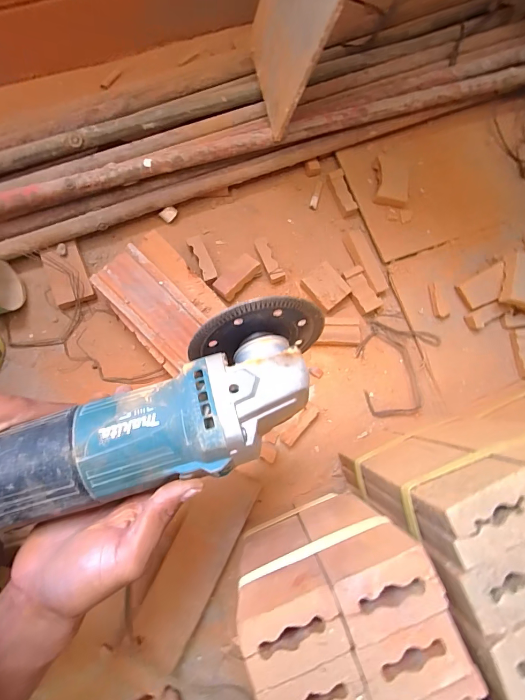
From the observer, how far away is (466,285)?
0.482 metres

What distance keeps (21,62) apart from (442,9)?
599mm

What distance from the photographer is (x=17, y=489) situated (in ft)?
0.666

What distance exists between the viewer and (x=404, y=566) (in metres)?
0.222

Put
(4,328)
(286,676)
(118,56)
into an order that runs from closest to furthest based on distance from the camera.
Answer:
(286,676)
(4,328)
(118,56)

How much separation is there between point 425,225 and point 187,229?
12.88 inches

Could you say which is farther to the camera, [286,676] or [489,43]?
[489,43]

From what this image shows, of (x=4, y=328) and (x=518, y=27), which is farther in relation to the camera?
(x=518, y=27)

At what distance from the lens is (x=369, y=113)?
0.468 m

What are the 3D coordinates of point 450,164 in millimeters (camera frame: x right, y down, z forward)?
(271, -268, 528)

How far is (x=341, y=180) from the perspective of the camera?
50.3 centimetres

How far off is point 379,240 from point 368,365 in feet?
0.559

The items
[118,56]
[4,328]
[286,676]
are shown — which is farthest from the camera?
[118,56]

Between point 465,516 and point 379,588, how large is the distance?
68mm

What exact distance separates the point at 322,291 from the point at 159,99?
0.328 meters

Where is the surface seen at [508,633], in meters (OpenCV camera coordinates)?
(0.144, 0.166, 0.214)

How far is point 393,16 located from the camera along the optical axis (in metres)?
0.505

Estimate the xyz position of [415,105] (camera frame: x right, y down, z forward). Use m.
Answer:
(0.204, -0.324, 0.485)

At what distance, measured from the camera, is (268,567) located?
27.6cm

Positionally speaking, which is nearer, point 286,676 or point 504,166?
point 286,676

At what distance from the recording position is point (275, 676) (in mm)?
212

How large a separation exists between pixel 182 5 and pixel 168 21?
0.028m

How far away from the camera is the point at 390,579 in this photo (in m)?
0.221
